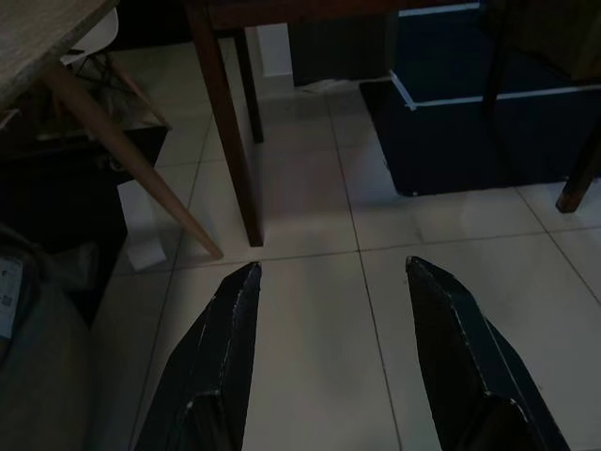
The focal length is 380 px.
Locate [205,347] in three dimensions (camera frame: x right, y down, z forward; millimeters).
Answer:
(-19, 24, 74)

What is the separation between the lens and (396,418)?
73.8 cm

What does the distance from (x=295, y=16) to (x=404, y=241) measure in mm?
620

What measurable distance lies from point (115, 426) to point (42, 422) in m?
0.248

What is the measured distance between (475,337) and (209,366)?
5.1cm

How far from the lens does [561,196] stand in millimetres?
1084

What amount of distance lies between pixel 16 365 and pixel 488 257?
99.0cm

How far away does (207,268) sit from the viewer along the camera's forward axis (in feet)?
3.403

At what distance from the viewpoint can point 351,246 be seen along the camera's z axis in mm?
1046

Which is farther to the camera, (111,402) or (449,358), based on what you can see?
(111,402)

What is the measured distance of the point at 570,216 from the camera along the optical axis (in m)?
1.064

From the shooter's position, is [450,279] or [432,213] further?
[432,213]

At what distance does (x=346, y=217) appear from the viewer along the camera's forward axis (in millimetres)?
1128

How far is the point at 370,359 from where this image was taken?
0.824 meters

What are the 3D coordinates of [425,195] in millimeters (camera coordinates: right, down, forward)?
(374, -83, 1167)

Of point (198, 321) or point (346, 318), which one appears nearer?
point (198, 321)

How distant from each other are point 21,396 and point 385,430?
60.1cm

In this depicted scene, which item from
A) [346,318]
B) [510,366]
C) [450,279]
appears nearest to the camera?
[510,366]

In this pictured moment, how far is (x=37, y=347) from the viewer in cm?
56.3

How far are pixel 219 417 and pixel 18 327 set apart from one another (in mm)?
635

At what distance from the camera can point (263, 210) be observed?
118.1 centimetres

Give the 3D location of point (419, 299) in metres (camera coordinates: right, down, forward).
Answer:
(0.030, 0.020, 0.100)

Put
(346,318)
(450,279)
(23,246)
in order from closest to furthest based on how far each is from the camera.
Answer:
(450,279)
(23,246)
(346,318)
